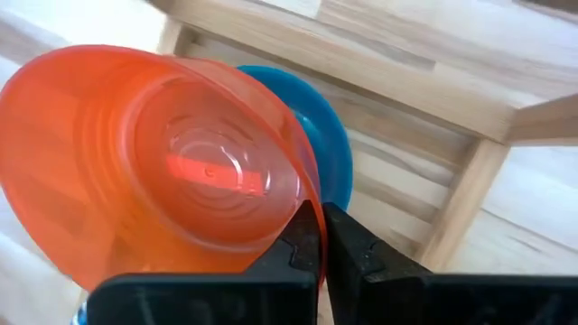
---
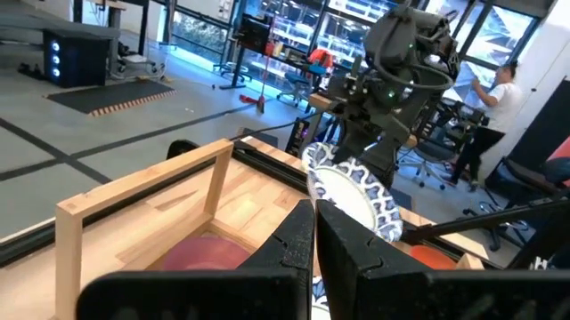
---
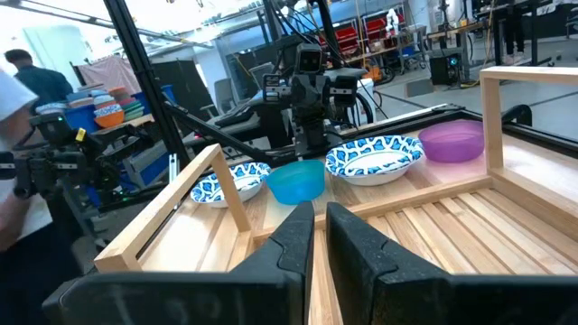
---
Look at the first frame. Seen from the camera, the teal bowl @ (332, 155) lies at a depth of 15.0 cm.
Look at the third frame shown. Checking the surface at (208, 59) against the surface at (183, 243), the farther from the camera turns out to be the surface at (208, 59).
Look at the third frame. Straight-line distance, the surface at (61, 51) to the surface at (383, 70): 514.6 cm.
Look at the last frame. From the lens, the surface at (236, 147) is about 77.6 cm away.
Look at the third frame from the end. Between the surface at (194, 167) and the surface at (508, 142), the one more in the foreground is the surface at (194, 167).
